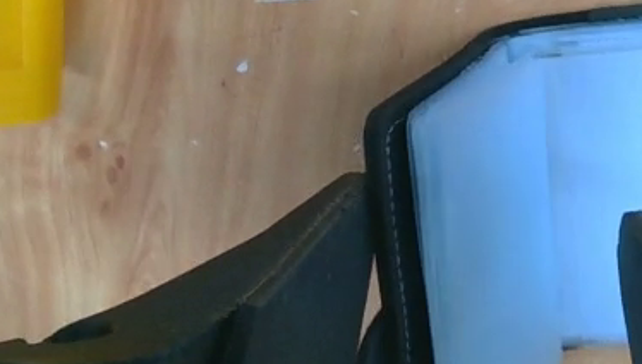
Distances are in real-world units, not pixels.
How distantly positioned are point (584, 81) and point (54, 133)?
15.8 cm

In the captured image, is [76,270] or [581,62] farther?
[76,270]

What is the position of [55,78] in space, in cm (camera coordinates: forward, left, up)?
(21.0, 6.6, 2.7)

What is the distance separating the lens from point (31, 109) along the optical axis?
205 mm

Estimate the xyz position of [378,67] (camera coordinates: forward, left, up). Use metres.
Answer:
(0.210, -0.017, 0.032)

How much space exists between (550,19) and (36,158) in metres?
0.160

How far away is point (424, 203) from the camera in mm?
148

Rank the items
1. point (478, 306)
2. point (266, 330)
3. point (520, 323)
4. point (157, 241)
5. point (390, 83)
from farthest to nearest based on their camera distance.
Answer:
point (157, 241) → point (390, 83) → point (520, 323) → point (478, 306) → point (266, 330)

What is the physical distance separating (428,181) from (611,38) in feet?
0.249

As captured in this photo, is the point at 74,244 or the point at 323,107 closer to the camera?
the point at 323,107

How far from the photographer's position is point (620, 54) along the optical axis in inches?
7.33

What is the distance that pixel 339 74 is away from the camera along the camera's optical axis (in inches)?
8.43

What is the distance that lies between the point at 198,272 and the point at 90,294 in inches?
6.27

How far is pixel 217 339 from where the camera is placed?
0.084m

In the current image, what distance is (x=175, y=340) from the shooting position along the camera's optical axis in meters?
0.076

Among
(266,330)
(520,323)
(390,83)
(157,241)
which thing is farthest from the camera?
(157,241)

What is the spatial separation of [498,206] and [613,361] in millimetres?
85

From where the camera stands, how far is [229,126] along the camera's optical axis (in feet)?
0.750

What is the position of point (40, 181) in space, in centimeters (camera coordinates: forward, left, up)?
(25.1, 8.3, 0.1)

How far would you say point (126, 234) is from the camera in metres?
0.251

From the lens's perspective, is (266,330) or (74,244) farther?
(74,244)

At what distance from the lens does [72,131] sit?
0.242 meters
